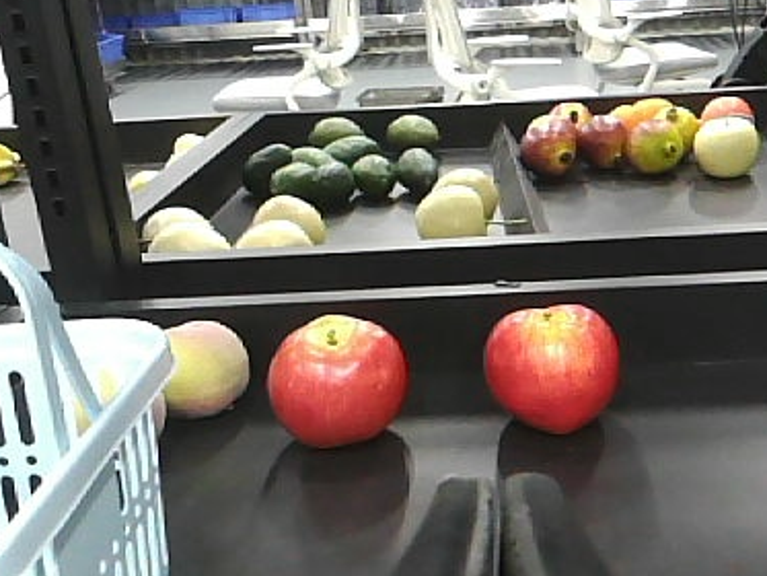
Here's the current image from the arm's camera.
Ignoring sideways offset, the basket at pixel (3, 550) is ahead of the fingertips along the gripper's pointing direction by 20.9 cm.
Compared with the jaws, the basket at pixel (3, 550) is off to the left.
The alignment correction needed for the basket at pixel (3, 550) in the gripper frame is 17.2 cm left and 14.3 cm down.
